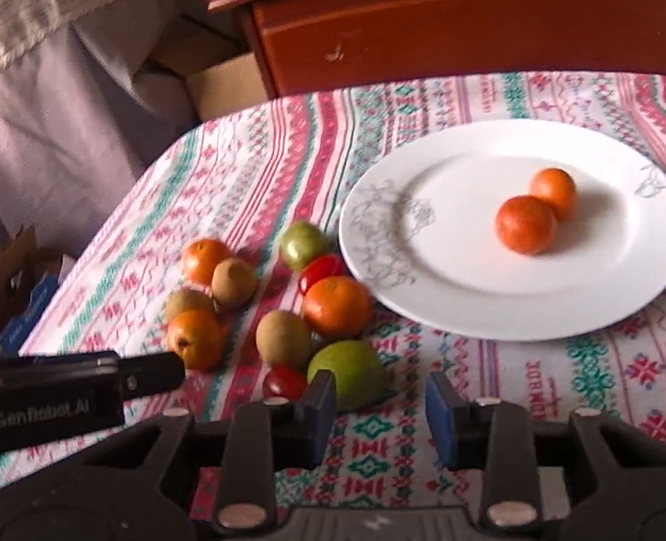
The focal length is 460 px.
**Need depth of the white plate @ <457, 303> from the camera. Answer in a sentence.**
In this image, the depth of the white plate @ <457, 303> is roughly 21.0 cm.

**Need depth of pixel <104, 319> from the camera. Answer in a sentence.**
In this image, the depth of pixel <104, 319> is roughly 29.4 cm.

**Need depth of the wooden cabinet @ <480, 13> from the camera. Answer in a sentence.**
In this image, the depth of the wooden cabinet @ <480, 13> is roughly 32.2 cm.

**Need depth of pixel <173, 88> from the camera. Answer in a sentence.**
In this image, the depth of pixel <173, 88> is roughly 53.3 cm.

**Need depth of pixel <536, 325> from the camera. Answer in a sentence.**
In this image, the depth of pixel <536, 325> is roughly 18.5 cm.

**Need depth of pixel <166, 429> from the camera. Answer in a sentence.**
In this image, the depth of pixel <166, 429> is roughly 8.2 cm.

